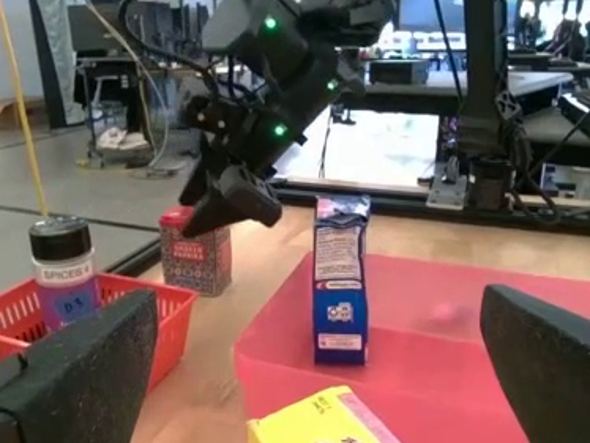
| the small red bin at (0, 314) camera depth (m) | 0.401 |
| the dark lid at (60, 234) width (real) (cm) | 4.2 |
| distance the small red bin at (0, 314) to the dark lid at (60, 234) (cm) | 9.0 |
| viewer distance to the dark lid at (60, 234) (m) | 0.377 |
